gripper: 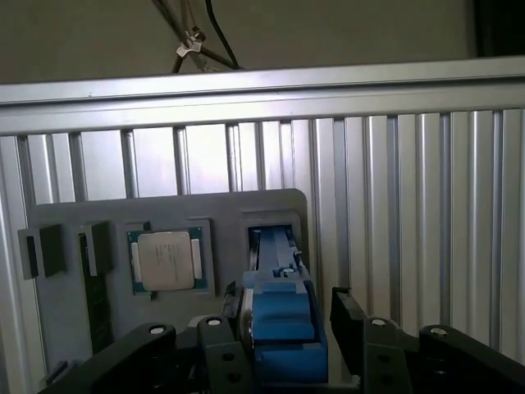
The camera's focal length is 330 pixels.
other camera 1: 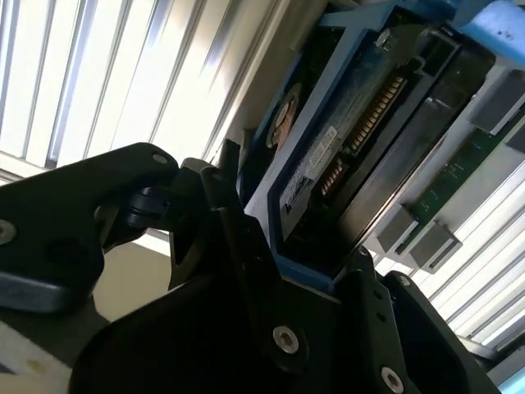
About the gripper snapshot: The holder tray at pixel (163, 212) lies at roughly 23.8cm from the camera.
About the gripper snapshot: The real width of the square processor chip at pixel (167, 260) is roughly 5.0cm.
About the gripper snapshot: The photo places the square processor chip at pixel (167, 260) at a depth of 22.8cm.
